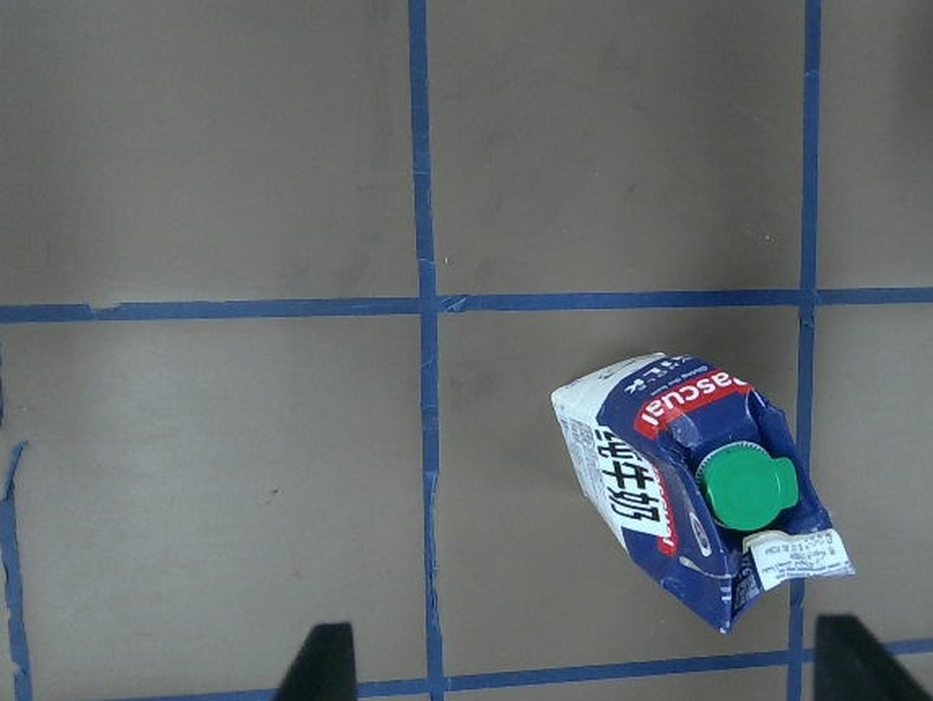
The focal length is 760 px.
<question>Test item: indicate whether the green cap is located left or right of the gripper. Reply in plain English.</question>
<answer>With the gripper as reference, the green cap sits to the right.</answer>
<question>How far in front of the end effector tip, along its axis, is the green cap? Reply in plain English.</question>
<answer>In the pointing direction, the distance still to close between the jaws and the green cap is 125mm.</answer>
